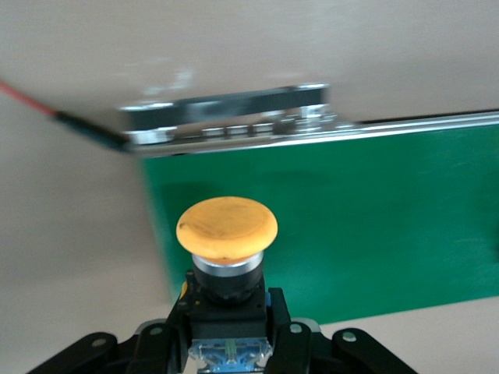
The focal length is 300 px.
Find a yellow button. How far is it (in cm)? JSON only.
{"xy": [226, 229], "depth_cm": 11.2}
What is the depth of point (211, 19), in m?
0.202
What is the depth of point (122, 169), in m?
0.235
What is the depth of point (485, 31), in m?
0.231
